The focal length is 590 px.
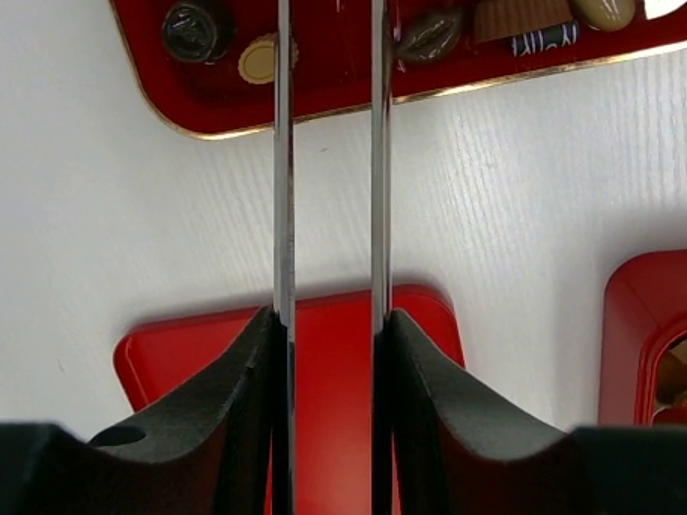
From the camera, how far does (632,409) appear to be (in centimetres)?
25.2

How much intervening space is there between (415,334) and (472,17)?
0.529ft

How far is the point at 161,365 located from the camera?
329 millimetres

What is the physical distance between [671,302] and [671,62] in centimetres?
9.7

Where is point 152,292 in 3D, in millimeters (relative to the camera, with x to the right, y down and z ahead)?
(-100, 18, 310)

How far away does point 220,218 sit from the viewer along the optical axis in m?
0.29

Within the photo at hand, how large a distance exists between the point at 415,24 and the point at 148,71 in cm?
11.2

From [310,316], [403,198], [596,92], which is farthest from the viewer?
[310,316]

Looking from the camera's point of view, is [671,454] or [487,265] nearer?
[671,454]

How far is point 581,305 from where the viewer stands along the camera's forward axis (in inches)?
11.28

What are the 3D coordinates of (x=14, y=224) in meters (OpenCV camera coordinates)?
(-0.169, -0.017, 0.301)

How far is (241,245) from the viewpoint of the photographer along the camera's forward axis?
29.2 cm

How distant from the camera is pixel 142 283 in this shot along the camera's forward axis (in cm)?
30.8

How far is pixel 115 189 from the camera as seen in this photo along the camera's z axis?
0.940 ft

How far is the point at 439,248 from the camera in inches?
11.09

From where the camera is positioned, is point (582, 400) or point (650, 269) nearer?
point (650, 269)

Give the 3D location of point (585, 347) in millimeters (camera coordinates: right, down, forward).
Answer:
(122, 45, 296)

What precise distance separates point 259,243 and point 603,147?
16.4 centimetres

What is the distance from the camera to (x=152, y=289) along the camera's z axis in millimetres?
309

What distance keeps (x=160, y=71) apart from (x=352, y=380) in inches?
7.07

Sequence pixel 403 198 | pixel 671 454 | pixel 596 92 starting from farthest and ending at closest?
pixel 403 198
pixel 596 92
pixel 671 454

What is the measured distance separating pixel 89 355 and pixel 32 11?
181 millimetres

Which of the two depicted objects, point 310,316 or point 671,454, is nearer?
point 671,454
